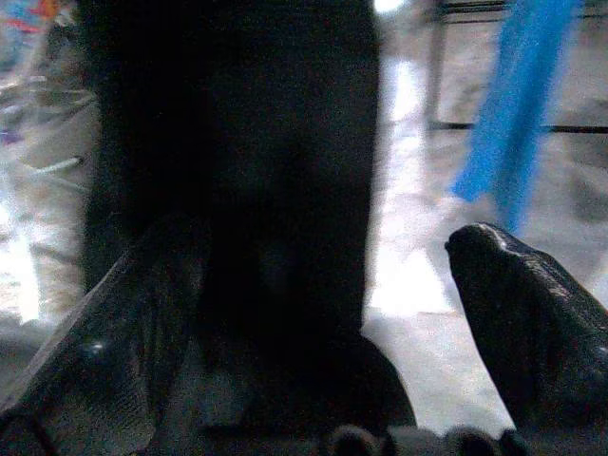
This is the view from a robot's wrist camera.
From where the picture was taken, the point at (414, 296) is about 31.0 inches away.
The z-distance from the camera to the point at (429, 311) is 30.1 inches.
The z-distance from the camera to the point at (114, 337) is 2.2 inches.
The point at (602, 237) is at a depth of 31.9 inches.
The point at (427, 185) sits 36.9 inches from the camera.
